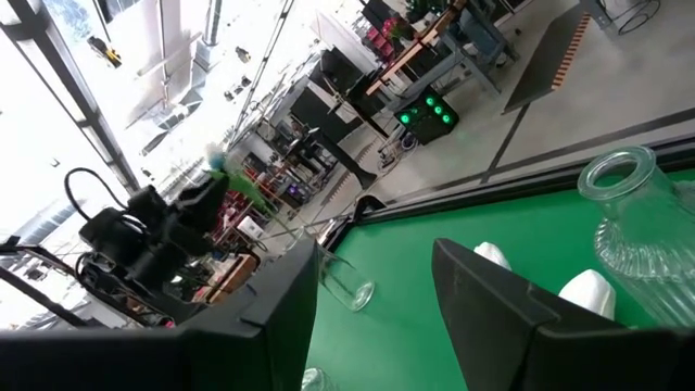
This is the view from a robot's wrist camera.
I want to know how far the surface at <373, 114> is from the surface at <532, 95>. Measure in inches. 101.8 in
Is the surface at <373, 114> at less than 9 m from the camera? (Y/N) Y
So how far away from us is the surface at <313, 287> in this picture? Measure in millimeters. 71 mm
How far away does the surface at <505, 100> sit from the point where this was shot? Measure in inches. 121.4 in
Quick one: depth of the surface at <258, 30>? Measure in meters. 5.119 m
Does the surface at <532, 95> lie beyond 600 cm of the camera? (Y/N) N
